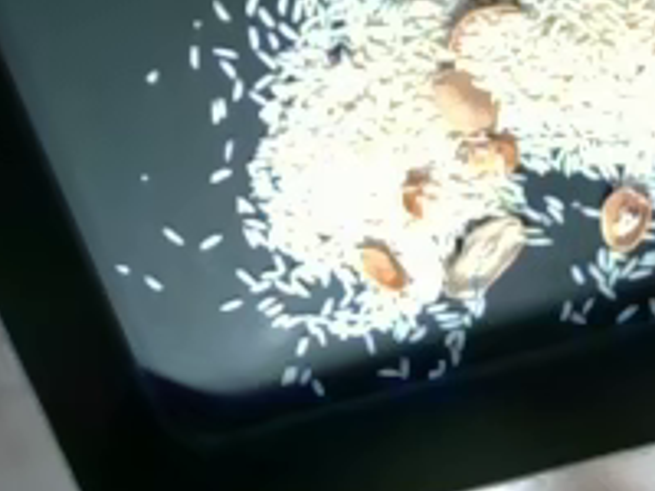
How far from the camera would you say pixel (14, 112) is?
29 centimetres
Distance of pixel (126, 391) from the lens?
31 centimetres
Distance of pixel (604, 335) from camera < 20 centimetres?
no
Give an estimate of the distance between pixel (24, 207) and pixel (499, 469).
14 centimetres
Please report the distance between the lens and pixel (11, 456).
33 centimetres
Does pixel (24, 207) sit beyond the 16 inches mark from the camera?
no
